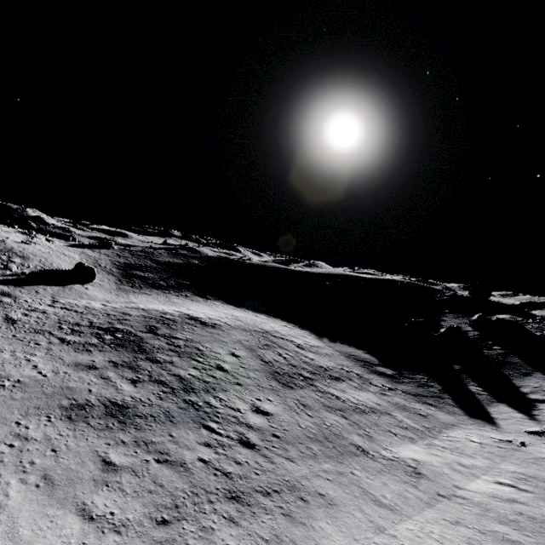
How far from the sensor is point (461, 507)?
1217 cm

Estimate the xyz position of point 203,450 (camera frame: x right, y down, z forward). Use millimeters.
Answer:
(-3290, 8562, 13078)

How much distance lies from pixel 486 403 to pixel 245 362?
796 inches

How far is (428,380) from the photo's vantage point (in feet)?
87.5

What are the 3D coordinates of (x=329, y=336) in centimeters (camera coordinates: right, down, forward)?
(772, 877, 3716)

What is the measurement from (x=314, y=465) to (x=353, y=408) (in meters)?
7.37

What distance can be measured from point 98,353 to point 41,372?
3.82 metres

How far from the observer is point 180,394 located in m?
17.3

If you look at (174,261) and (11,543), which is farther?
(174,261)

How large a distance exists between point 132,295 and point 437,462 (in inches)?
1554

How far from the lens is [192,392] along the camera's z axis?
58.3 ft

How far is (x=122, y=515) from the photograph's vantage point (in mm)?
9320

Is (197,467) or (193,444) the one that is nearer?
(197,467)

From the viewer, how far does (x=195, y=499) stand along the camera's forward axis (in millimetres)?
10500

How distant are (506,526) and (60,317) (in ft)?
110

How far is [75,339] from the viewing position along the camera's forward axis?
71.2ft

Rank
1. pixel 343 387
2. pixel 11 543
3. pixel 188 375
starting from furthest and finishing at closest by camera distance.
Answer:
1. pixel 343 387
2. pixel 188 375
3. pixel 11 543

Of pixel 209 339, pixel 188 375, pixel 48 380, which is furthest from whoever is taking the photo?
pixel 209 339

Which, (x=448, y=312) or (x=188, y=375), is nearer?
(x=188, y=375)

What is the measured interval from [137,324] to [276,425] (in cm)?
1822

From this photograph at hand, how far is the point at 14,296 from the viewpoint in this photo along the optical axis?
1125 inches

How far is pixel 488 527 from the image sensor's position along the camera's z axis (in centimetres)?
1109

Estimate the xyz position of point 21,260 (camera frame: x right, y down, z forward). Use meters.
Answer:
(-34.31, -1.69, 37.28)
